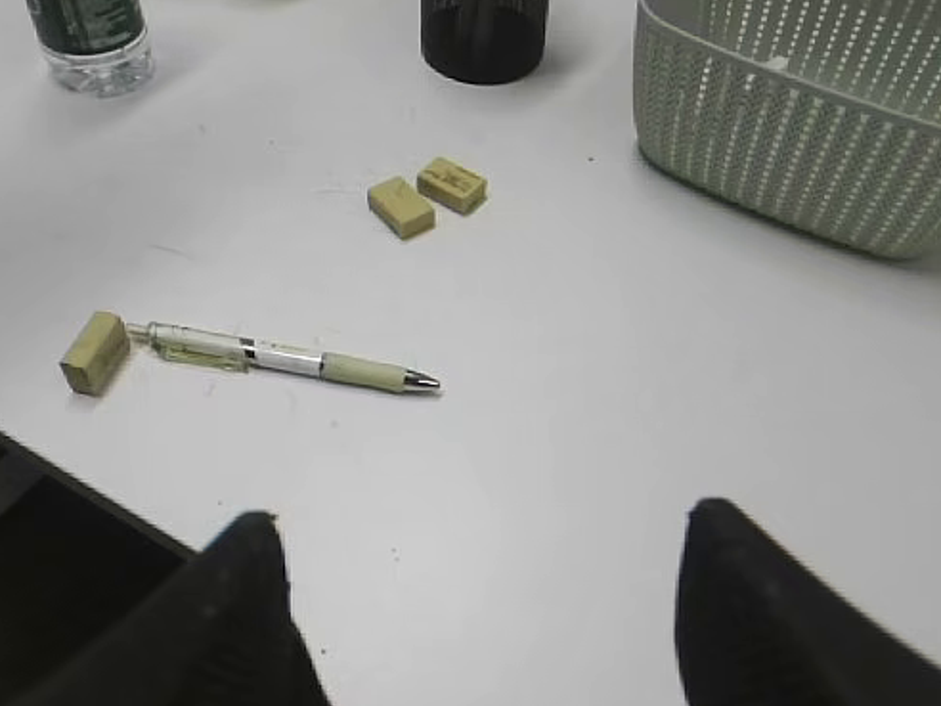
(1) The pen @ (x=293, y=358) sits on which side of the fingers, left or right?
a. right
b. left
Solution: b
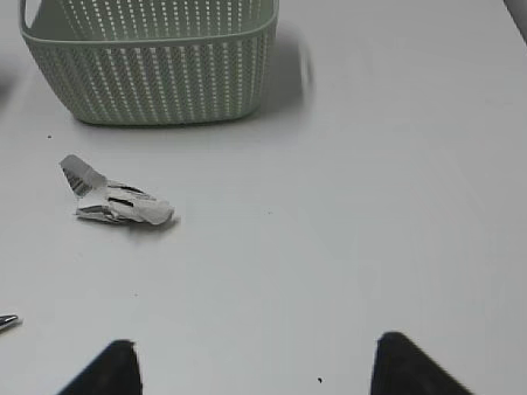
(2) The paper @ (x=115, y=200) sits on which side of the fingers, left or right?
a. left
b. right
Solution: a
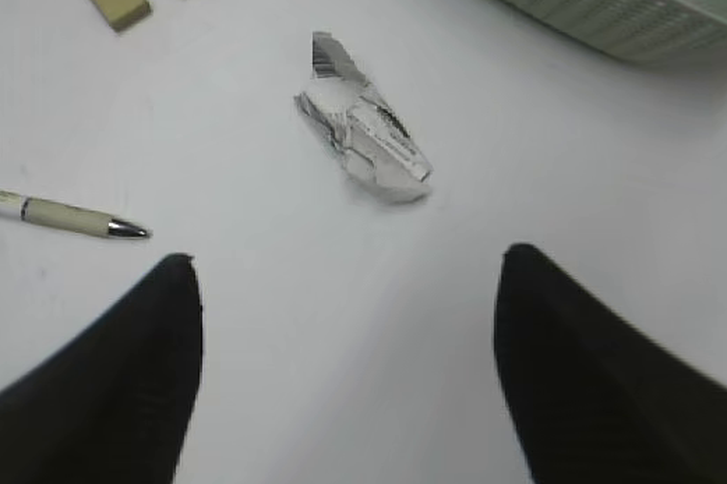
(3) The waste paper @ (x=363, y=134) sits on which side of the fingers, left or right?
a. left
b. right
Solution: b
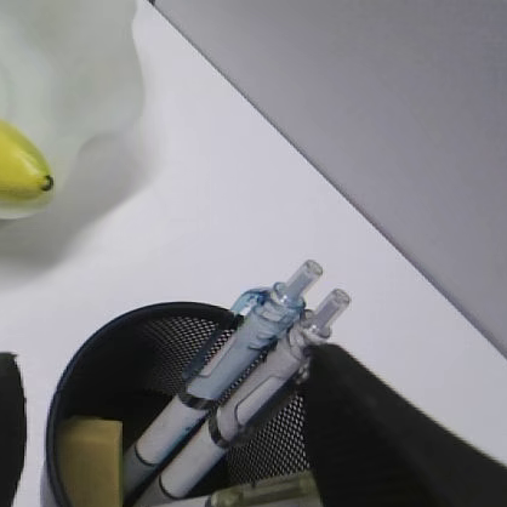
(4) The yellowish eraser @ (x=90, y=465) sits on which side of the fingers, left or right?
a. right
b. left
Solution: b
